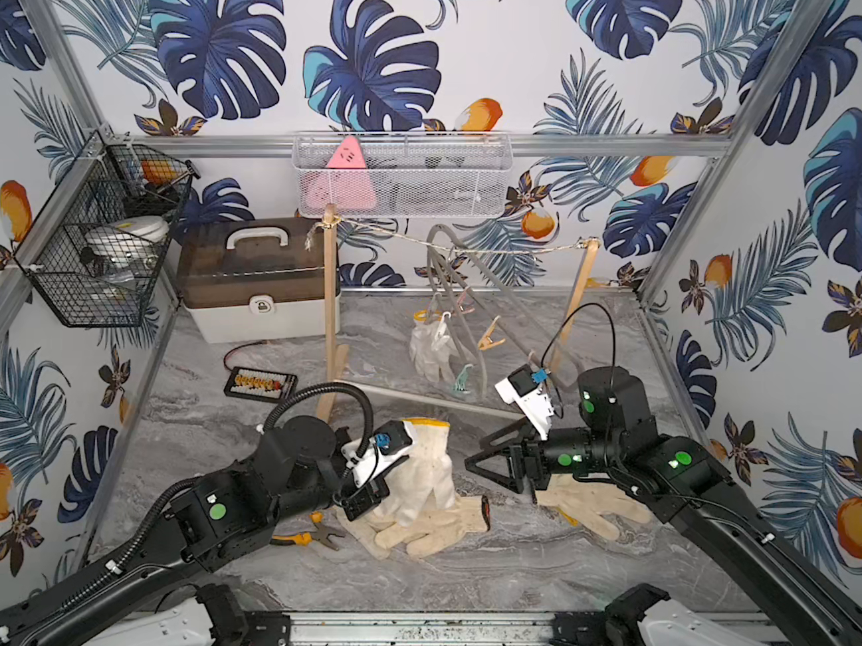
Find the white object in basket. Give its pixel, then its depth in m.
(129, 241), 0.816 m
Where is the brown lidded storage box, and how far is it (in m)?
(245, 278), 0.973 m
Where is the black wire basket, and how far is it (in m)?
(98, 254), 0.830 m
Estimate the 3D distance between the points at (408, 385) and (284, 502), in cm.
57.0
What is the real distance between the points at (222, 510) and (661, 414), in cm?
90.7
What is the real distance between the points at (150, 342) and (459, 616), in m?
0.895
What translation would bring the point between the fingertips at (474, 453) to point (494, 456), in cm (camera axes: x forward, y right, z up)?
-6.4, 1.4, 1.0
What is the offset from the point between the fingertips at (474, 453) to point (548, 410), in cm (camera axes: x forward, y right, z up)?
-5.7, 8.4, 6.7
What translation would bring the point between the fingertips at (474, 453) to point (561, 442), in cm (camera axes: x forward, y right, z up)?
-7.8, 9.3, 3.0
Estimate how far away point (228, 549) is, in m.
0.475
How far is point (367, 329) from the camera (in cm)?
116.5
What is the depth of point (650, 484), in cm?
51.2
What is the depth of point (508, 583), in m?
0.819
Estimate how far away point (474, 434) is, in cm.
99.5
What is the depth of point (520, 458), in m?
0.598
